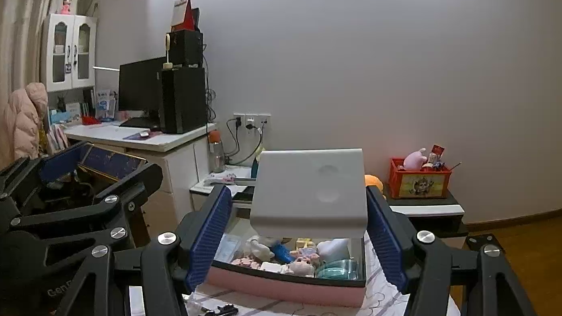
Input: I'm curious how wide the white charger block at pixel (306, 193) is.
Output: 47 mm
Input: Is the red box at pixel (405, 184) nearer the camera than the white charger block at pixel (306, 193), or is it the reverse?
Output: The white charger block
